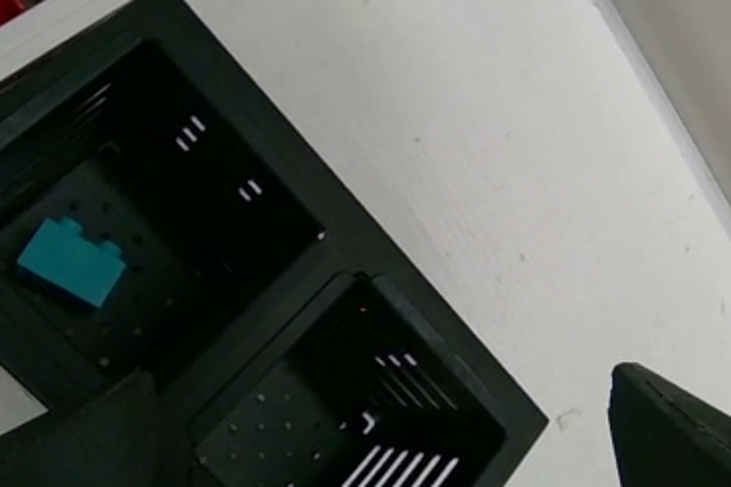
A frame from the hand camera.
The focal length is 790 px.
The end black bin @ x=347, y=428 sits 21 cm from the gripper's fingertips.
